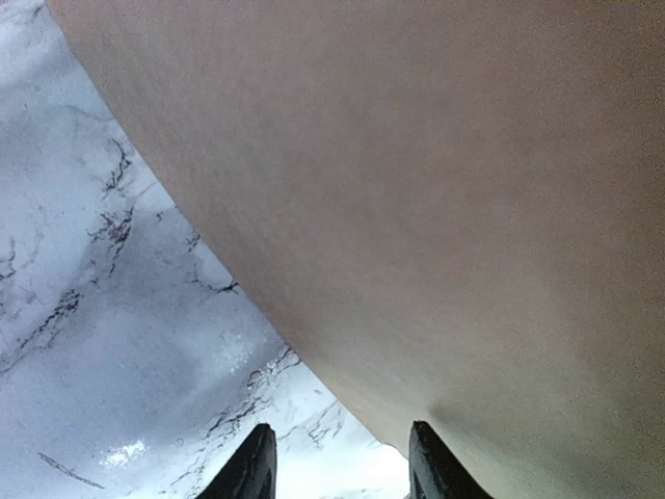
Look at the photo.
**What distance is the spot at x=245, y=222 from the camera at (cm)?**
8.2 centimetres

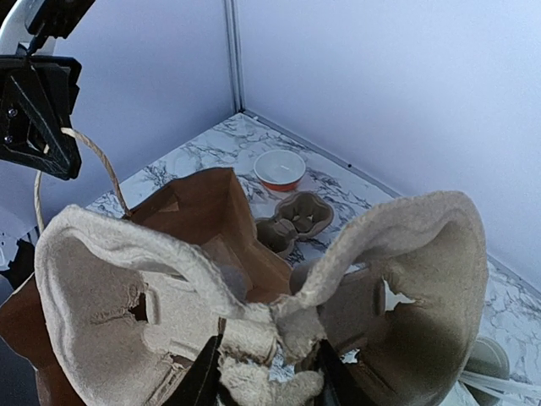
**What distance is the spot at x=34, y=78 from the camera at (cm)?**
13.3 centimetres

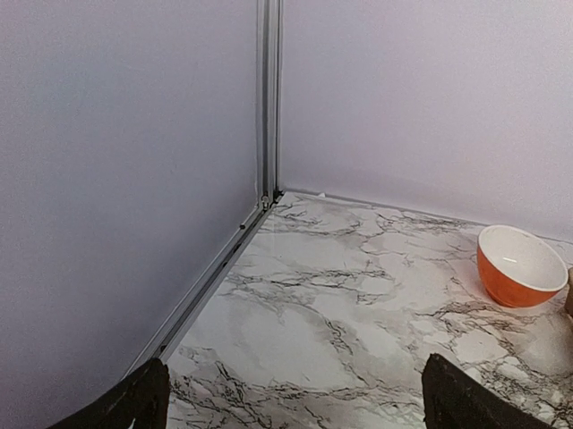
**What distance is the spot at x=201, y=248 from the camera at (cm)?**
36.5 centimetres

